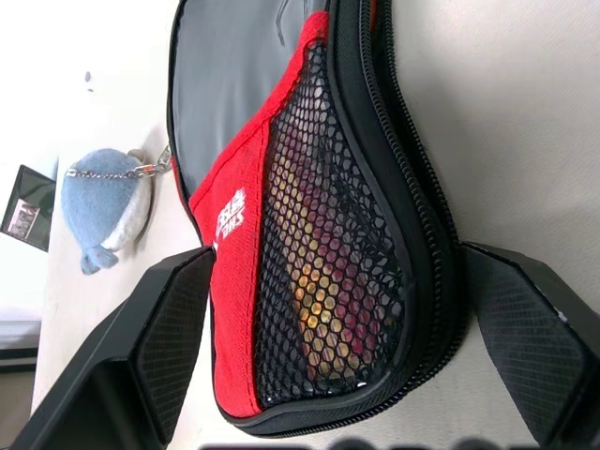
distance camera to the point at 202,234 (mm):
183
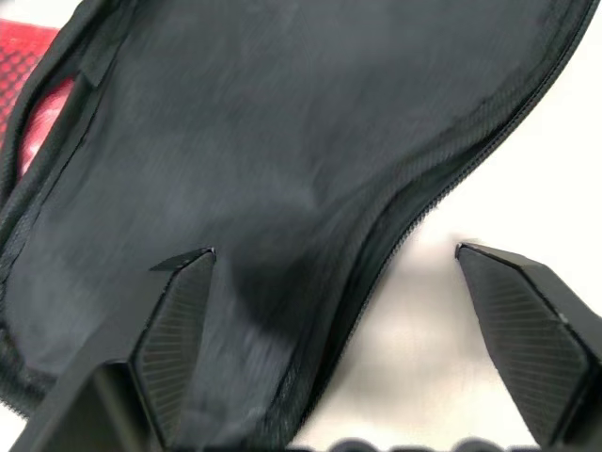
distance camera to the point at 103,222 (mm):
127
